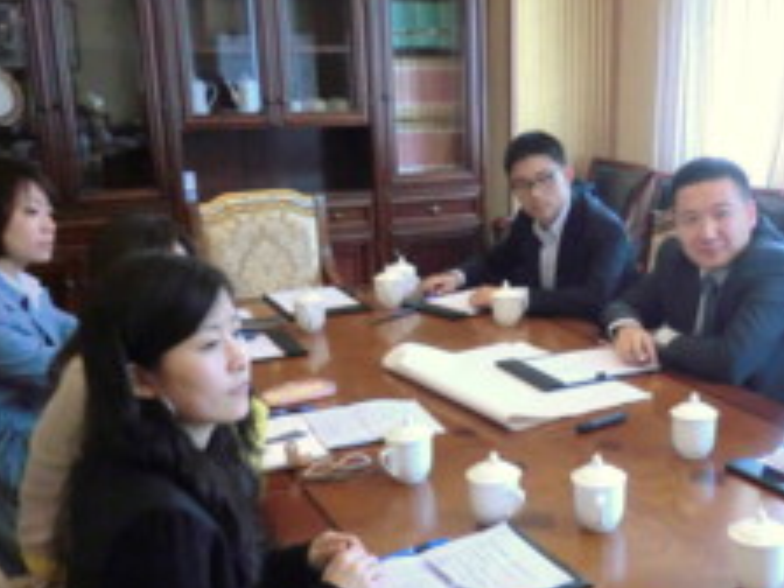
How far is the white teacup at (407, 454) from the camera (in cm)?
182.3
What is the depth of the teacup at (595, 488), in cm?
170.5
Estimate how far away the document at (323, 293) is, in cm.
325.5
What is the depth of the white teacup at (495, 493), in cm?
167.1
